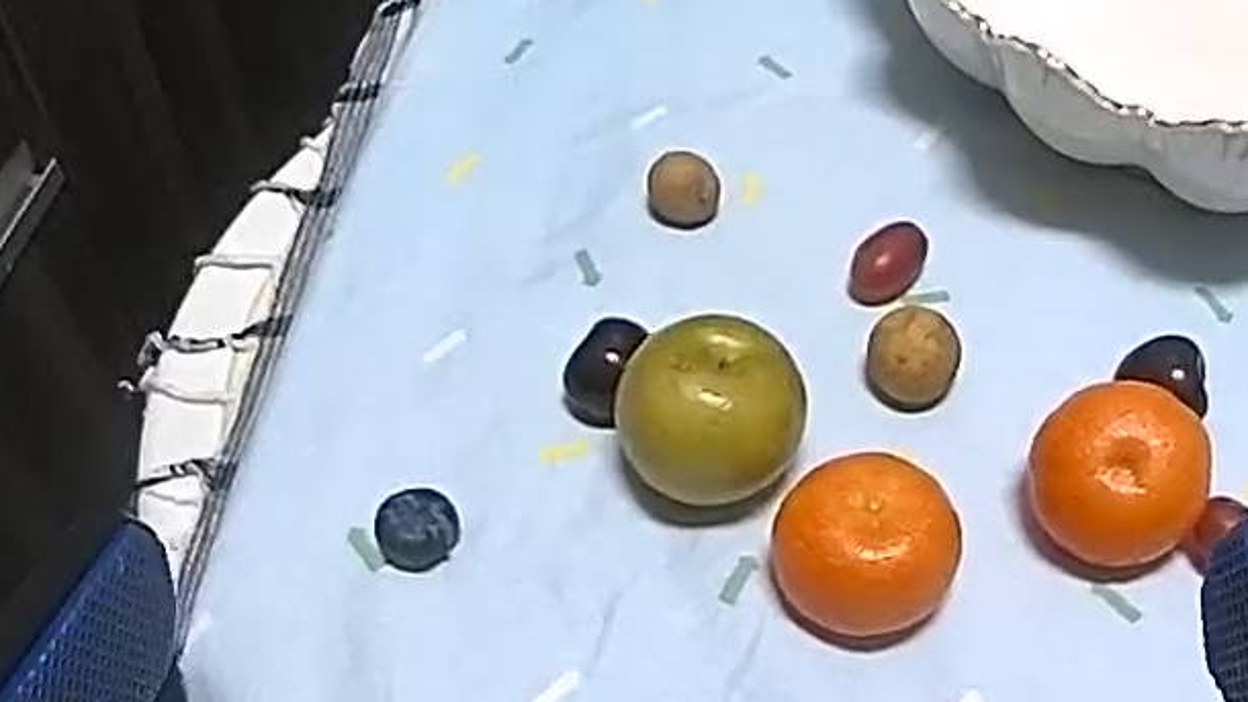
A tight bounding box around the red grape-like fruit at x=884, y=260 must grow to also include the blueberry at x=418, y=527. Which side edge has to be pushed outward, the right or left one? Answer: Left.
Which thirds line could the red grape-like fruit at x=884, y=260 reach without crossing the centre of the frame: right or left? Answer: Right.
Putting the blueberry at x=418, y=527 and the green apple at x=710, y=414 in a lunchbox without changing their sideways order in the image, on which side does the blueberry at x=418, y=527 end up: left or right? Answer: Left.
